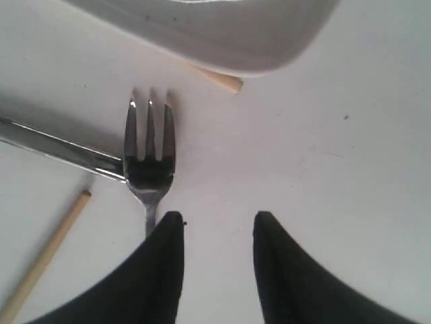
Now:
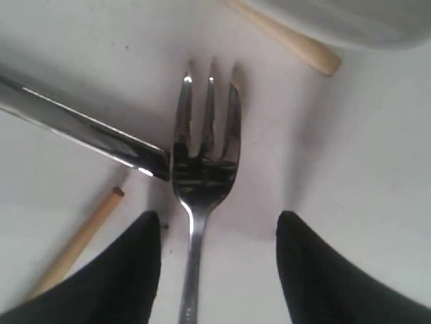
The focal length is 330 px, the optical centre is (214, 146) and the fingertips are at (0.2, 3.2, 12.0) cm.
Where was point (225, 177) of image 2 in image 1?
[166, 174]
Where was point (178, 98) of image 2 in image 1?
[126, 119]
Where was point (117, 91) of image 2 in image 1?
[79, 117]
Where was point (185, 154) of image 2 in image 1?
[135, 160]
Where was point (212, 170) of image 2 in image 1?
[156, 170]
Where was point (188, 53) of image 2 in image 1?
[132, 85]
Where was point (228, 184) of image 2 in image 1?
[167, 178]
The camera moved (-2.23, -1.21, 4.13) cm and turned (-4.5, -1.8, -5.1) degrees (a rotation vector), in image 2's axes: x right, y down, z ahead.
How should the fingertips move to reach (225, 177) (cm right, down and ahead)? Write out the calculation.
Same point in image 1: (166, 174)
Lens distortion: small
Without the rotation = (166, 174) rotated by (4.5, 1.8, 5.1) degrees = (176, 144)
Disparity in x = 176 − 225 = -49 px
Pixels from centre = 176 − 214 = -38 px
Depth = (focal length × move right − pixels from centre × move ahead) ÷ disparity = (330 × (-2.23) − (-38) × 4.13) ÷ (-49) = (-735.9 − (-156.94)) ÷ (-49) = -578.96 ÷ (-49) = 11.8 cm
Right of the camera = (x − centre x) × depth ÷ focal length = (225 − 214) × 11.8 ÷ 330 = 0.4 cm
Down from the camera = (y − centre y) × depth ÷ focal length = (177 − 146) × 11.8 ÷ 330 = 1.1 cm
From the fingertips = (right, down, depth) − fingertips = (0.4, 1.1, 11.8) − (0.2, 3.2, 12.0) = (0.2, -2.1, -0.2) cm
Between the fingers? no
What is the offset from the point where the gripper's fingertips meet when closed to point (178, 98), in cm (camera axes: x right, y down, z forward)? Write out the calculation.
Same point in image 1: (126, 119)
Lens distortion: small
Without the rotation = (126, 119) rotated by (4.5, 1.8, 5.1) degrees = (140, 86)
Disparity in x = 140 − 178 = -38 px
Pixels from centre = 140 − 214 = -74 px
Depth = (focal length × move right − pixels from centre × move ahead) ÷ disparity = (330 × (-2.23) − (-74) × 4.13) ÷ (-38) = (-735.9 − (-305.62)) ÷ (-38) = -430.28 ÷ (-38) = 11.3 cm
Right of the camera = (x − centre x) × depth ÷ focal length = (178 − 214) × 11.3 ÷ 330 = -1.2 cm
Down from the camera = (y − centre y) × depth ÷ focal length = (98 − 146) × 11.3 ÷ 330 = -1.6 cm
From the fingertips = (right, down, depth) − fingertips = (-1.2, -1.6, 11.3) − (0.2, 3.2, 12.0) = (-1.4, -4.8, -0.7) cm
Between the fingers? no
